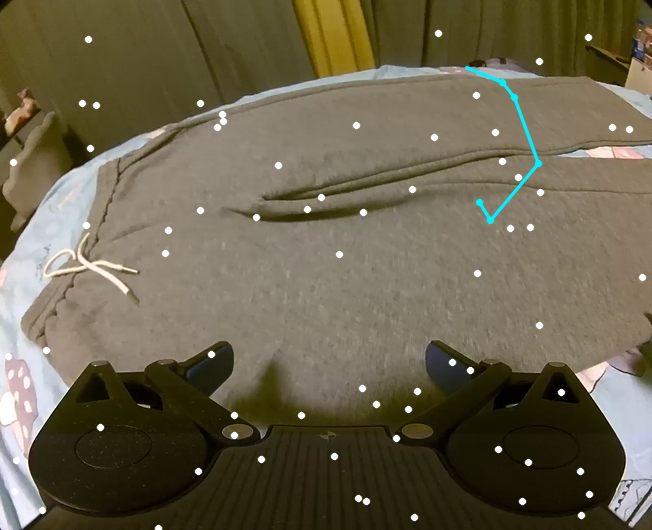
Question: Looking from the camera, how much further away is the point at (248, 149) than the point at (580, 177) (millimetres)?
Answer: The point at (248, 149) sits 101mm further back.

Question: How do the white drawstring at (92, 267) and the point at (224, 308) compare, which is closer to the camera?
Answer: I'd say the point at (224, 308).

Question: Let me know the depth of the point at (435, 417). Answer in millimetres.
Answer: 67mm, roughly.

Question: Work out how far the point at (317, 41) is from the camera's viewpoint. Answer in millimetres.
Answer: Its depth is about 872mm.

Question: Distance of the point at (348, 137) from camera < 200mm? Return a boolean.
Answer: false

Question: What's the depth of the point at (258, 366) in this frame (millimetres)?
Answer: Approximately 181mm.

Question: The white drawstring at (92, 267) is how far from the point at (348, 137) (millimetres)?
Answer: Estimated: 318mm.

